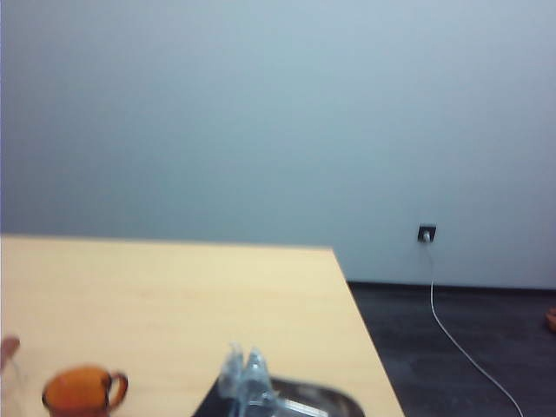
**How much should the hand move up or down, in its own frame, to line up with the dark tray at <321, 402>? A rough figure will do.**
You'd move 12 in down.

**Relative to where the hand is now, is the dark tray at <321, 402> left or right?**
I'm going with right.

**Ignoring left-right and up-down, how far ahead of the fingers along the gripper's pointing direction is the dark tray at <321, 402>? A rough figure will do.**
7 in or so.

